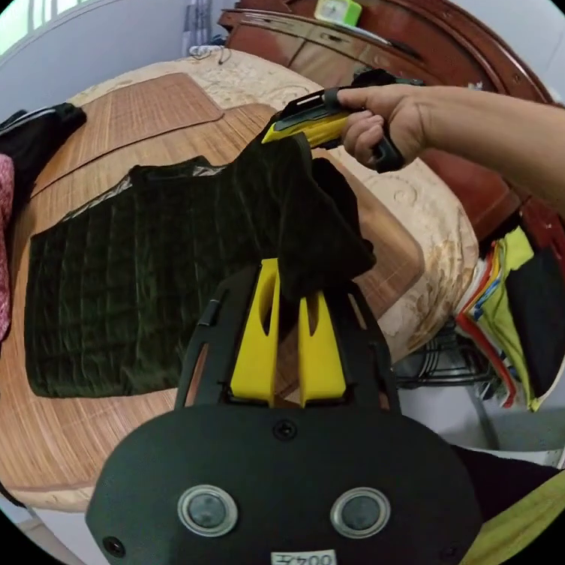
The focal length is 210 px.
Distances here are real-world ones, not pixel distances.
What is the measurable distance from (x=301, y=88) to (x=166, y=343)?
3.097ft

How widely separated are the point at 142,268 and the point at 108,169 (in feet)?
1.242

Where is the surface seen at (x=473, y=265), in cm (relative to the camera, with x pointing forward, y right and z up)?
(50.4, 60.3, 4.0)

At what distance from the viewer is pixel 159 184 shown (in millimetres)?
384

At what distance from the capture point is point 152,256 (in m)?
0.329

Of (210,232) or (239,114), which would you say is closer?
(210,232)

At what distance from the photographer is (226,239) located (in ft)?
1.186

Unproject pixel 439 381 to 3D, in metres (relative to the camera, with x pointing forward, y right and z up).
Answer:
(0.734, 0.695, -0.457)

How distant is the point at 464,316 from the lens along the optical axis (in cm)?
44.5

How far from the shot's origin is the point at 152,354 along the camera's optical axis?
277 millimetres

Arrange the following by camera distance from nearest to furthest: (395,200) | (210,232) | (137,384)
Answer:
(137,384) → (210,232) → (395,200)

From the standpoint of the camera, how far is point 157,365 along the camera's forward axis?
27.5 cm

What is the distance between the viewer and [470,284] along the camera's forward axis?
19.84 inches

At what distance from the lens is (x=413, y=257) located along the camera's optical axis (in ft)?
1.555

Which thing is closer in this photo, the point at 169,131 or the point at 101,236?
the point at 101,236

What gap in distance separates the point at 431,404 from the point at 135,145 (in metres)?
1.861

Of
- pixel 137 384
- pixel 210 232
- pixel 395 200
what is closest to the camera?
pixel 137 384

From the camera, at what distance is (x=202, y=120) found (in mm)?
537

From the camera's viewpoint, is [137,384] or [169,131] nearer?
[137,384]

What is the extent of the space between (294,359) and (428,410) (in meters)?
1.261

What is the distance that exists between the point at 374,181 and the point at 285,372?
1.793ft

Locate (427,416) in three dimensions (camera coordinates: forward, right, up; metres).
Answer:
(0.959, 0.870, -0.831)

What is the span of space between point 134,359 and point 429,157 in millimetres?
884
